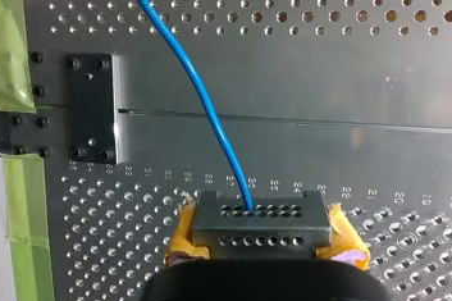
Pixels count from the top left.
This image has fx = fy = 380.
max dimension of the black plate at pixel (90, 109) (centimeters):
9.8
which nearer the table at pixel (389, 159) or the black plate at pixel (90, 109):
table
